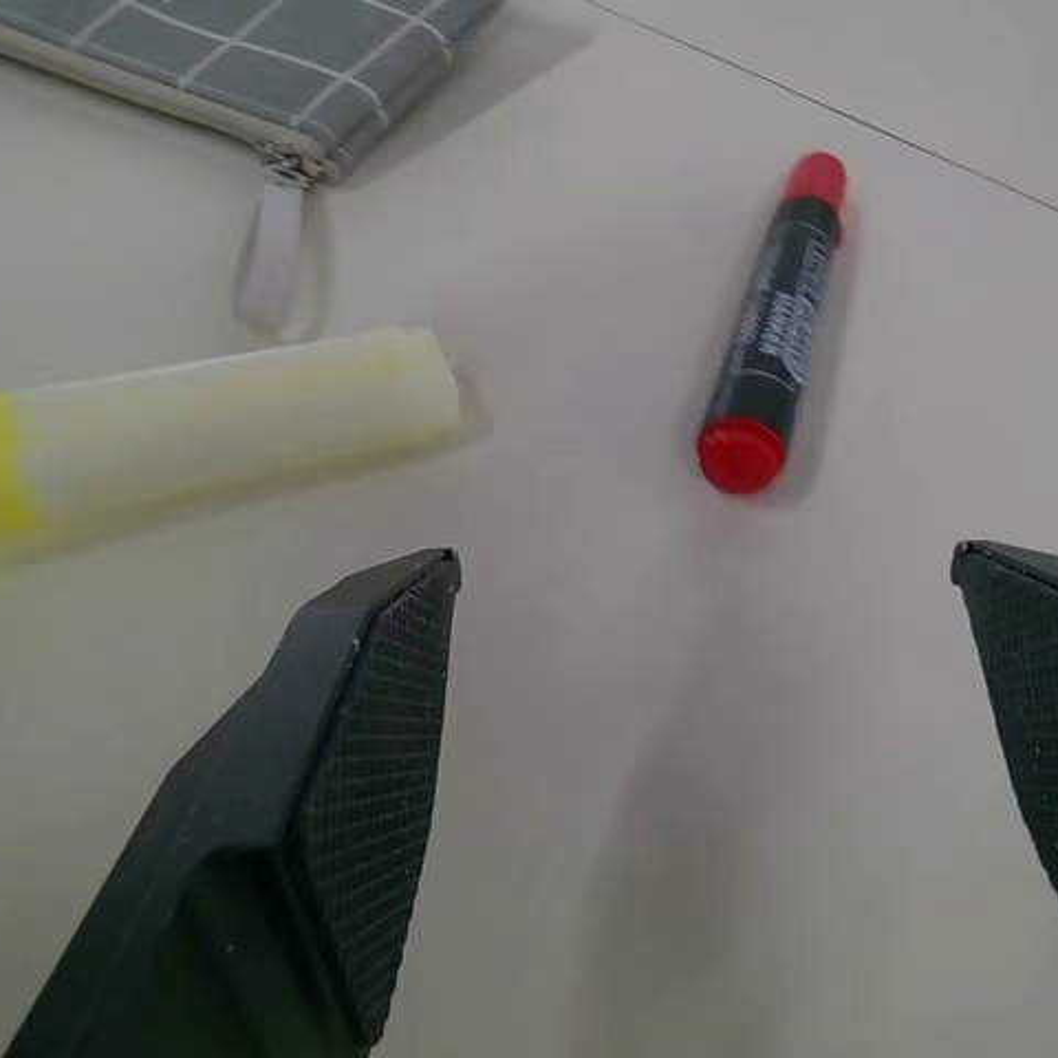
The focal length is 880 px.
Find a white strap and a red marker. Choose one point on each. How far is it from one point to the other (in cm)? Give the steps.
White strap: pixel (270, 265), depth ≈ 20.5 cm
Red marker: pixel (746, 439), depth ≈ 17.5 cm
Offset across the image ≈ 11.7 cm
Depth offset = 20.5 − 17.5 = 3.0 cm
Total distance = √(offset across the image² + depth offset²) = √(11.7² + 3.0²) = 12.1 cm
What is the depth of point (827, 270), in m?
0.222
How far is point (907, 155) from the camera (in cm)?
28.5
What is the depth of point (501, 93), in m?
0.277
